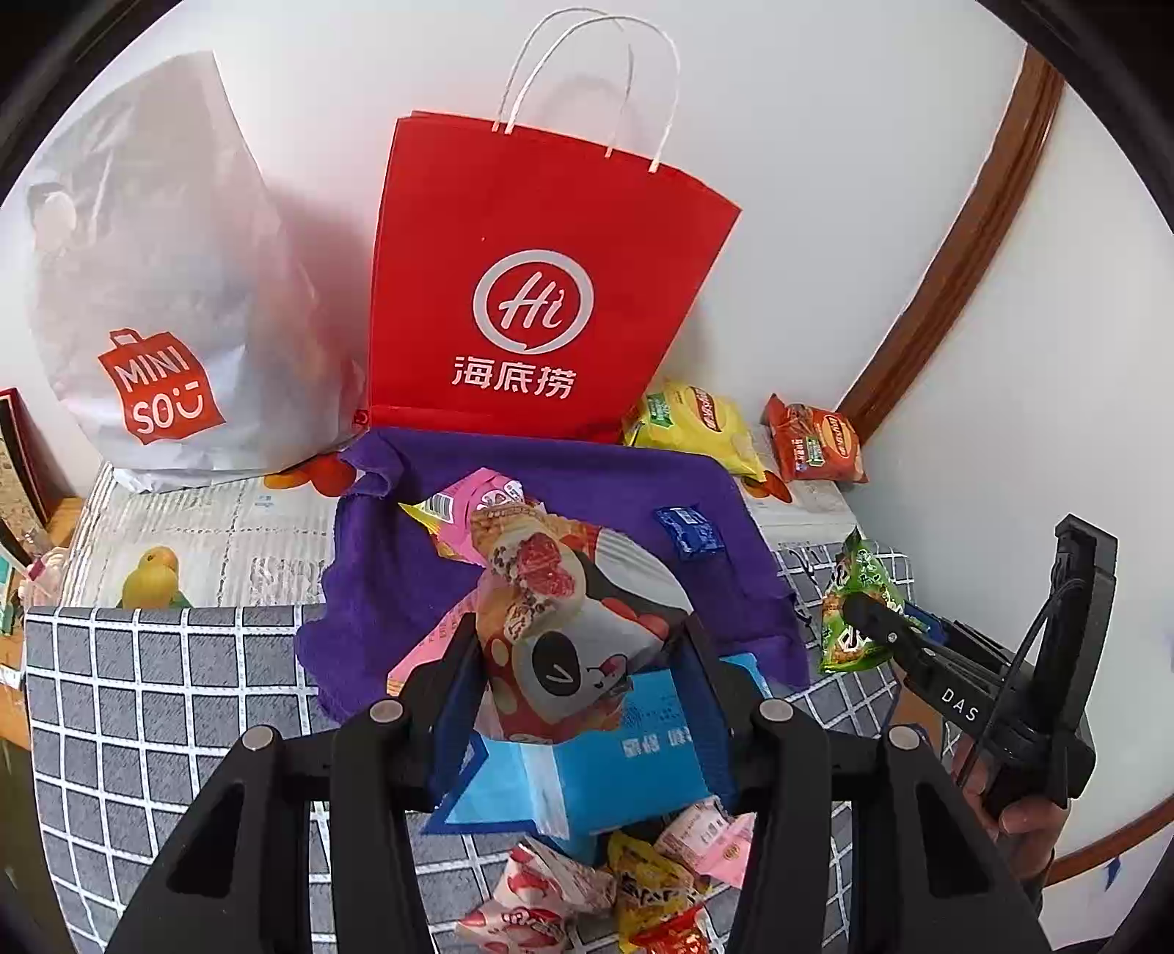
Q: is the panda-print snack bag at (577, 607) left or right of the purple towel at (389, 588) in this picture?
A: Right.
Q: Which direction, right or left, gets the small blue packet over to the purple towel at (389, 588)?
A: Left.
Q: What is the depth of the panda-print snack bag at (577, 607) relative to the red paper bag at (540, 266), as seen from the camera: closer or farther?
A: Closer.
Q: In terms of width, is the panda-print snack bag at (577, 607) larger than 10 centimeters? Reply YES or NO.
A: NO.
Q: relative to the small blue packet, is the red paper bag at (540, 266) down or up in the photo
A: Up.
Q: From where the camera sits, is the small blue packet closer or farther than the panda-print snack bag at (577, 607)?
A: Farther.
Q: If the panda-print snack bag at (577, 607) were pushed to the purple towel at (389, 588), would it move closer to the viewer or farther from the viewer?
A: Farther.
